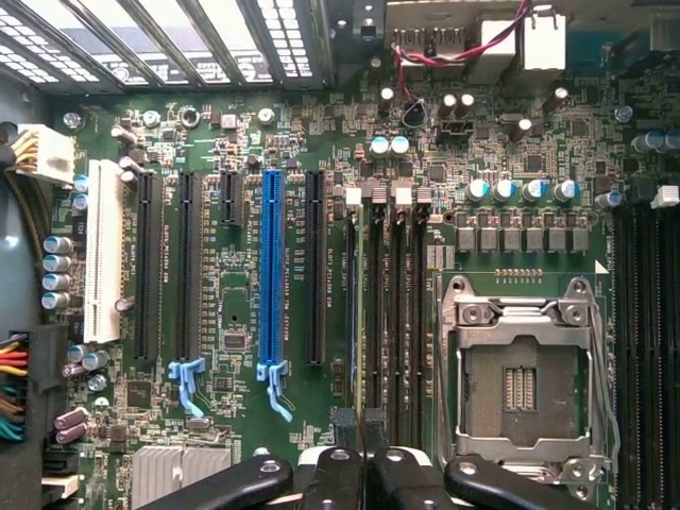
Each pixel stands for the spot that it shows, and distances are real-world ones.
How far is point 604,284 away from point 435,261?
80 mm

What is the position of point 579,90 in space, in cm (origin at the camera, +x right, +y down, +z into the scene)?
(11.6, -8.2, 20.0)

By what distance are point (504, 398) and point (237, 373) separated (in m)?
0.13

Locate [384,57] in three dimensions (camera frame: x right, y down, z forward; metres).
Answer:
(0.021, -0.096, 0.198)

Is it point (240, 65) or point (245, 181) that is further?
point (245, 181)

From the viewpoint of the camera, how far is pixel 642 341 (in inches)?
7.57

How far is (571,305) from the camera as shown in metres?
0.19

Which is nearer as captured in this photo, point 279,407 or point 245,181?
point 279,407

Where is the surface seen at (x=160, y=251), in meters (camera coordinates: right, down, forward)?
(-0.088, -0.004, 0.207)

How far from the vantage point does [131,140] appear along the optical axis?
20.8 centimetres

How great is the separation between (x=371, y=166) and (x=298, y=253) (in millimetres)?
56

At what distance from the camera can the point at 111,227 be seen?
202 mm

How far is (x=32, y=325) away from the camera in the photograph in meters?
0.21

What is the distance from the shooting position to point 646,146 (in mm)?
193

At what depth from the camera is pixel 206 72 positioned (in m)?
0.20

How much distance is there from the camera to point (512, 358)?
194mm

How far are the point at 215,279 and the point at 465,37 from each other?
0.16 metres

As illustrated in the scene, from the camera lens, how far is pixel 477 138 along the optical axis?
20.2 cm

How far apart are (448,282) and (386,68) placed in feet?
0.35

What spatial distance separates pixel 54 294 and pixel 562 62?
0.25 meters
